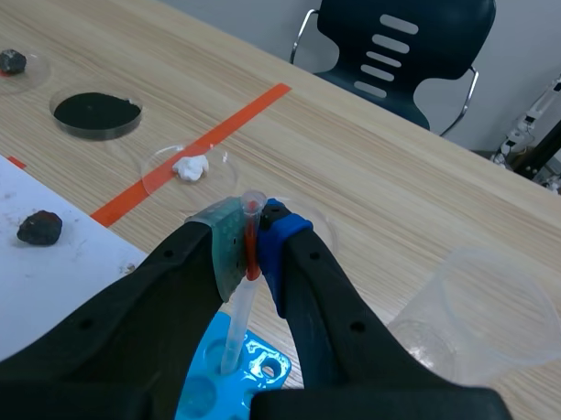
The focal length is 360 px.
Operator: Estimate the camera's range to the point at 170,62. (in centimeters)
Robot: Roughly 48.0 cm.
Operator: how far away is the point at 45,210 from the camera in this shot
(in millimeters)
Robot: It's about 294 mm away.
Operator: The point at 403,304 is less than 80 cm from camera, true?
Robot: yes
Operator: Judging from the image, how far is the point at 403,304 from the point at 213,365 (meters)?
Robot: About 0.193 m, straight-line.
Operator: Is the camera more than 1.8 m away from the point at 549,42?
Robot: no
